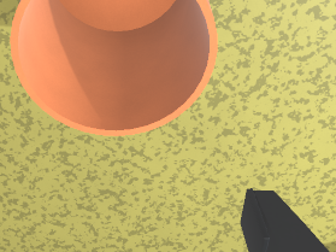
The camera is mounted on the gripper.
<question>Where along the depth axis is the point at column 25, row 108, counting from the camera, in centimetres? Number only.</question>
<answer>35</answer>
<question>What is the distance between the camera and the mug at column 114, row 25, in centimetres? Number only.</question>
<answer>32</answer>
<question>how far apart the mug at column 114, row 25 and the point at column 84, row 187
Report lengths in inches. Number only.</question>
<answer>5</answer>
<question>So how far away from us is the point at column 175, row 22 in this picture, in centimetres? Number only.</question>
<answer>29</answer>
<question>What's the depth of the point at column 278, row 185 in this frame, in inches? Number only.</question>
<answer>16</answer>
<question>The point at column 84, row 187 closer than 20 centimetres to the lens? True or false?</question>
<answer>false</answer>
